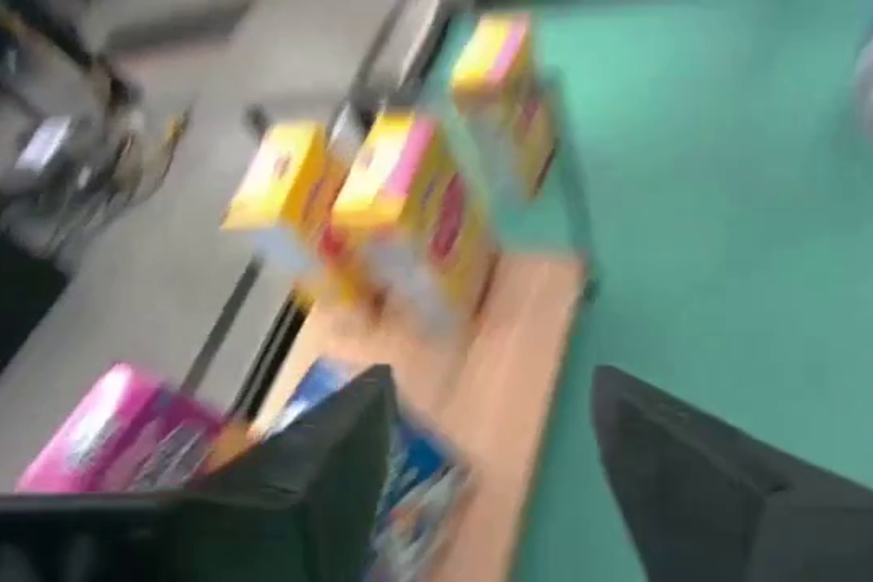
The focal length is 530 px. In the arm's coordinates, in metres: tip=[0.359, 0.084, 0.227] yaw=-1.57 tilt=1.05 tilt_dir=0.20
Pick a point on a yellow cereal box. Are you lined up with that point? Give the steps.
Yellow cereal box: at (406, 207)
Going straight down, the gripper lands at: (608, 578)
Offset right in the image ≈ -0.052 m
Offset up in the image ≈ 0.136 m
Image right, in the arm's axes = (cos(yaw), sin(yaw)) = (cos(-1.57), sin(-1.57)) = (0.001, -1.000)
Image up, in the arm's axes = (-sin(yaw), cos(yaw)) = (1.000, 0.001)
Move = offset right × image right + offset up × image up = -0.052 × (0.001, -1.000) + 0.136 × (1.000, 0.001) = (0.136, 0.052) m
Target = tip + move = (0.359, 0.084) + (0.136, 0.052) = (0.495, 0.136) m
Length of the move = √(0.136² + 0.052²) = 0.146 m
Lined up (within 0.02 m)? 0.146 ≥ 0.02, so no
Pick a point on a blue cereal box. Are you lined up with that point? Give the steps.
Blue cereal box: at (425, 484)
Going straight down, the gripper lands at: (608, 578)
Offset right in the image ≈ -0.067 m
Offset up in the image ≈ 0.028 m
Image right, in the arm's axes = (cos(yaw), sin(yaw)) = (cos(-1.57), sin(-1.57)) = (0.001, -1.000)
Image up, in the arm's axes = (-sin(yaw), cos(yaw)) = (1.000, 0.001)
Move = offset right × image right + offset up × image up = -0.067 × (0.001, -1.000) + 0.028 × (1.000, 0.001) = (0.028, 0.067) m
Target = tip + move = (0.359, 0.084) + (0.028, 0.067) = (0.387, 0.151) m
Length of the move = √(0.028² + 0.067²) = 0.073 m
Lined up (within 0.02 m)? 0.073 ≥ 0.02, so no
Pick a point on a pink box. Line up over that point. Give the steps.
Pink box: at (134, 438)
Going straight down, the gripper lands at: (608, 578)
Offset right in the image ≈ -0.186 m
Offset up in the image ≈ 0.042 m
Image right, in the arm's axes = (cos(yaw), sin(yaw)) = (cos(-1.57), sin(-1.57)) = (0.001, -1.000)
Image up, in the arm's axes = (-sin(yaw), cos(yaw)) = (1.000, 0.001)
Move = offset right × image right + offset up × image up = -0.186 × (0.001, -1.000) + 0.042 × (1.000, 0.001) = (0.042, 0.186) m
Target = tip + move = (0.359, 0.084) + (0.042, 0.186) = (0.401, 0.270) m
Length of the move = √(0.042² + 0.186²) = 0.191 m
Already lined up (within 0.02 m)? 0.191 ≥ 0.02, so no
